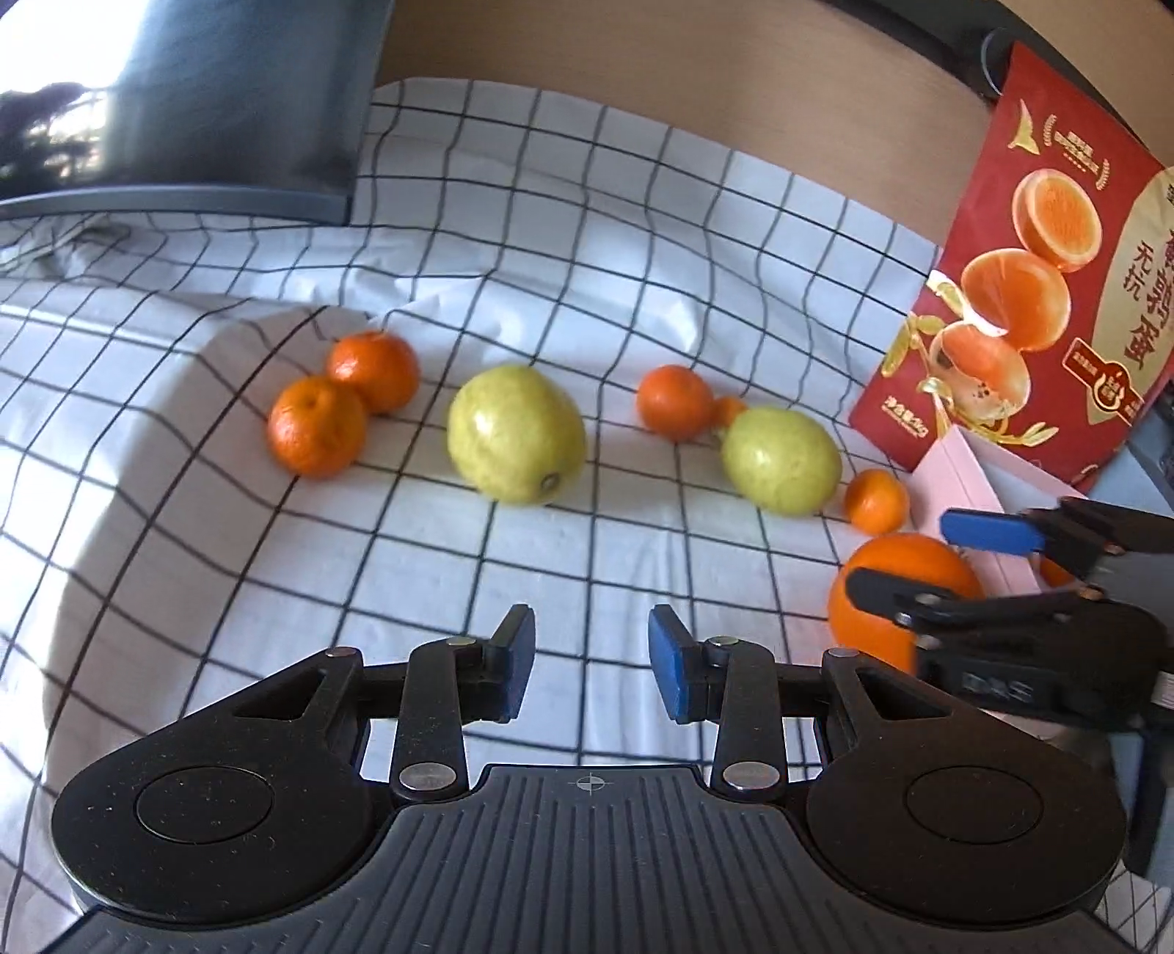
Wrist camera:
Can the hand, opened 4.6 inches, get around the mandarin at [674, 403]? yes
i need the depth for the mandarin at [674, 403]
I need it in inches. Somewhere near 12.0 inches.
